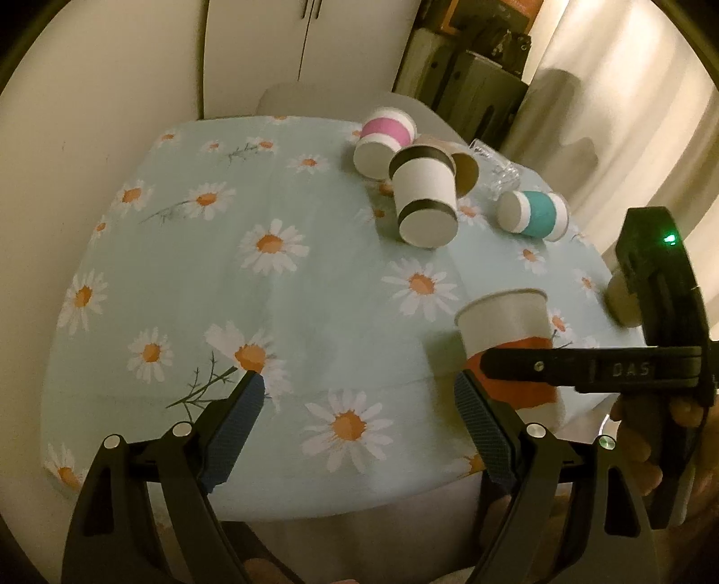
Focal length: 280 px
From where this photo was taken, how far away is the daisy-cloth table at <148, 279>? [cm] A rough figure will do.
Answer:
Close to 17cm.
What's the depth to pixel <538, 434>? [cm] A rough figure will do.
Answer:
It's 7cm away.
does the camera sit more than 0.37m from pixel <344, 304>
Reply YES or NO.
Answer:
NO.
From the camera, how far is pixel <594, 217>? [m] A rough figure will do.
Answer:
0.69m.
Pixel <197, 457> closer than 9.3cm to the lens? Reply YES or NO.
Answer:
YES.
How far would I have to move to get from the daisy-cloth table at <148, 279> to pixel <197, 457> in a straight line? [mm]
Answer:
Straight line: 175mm.
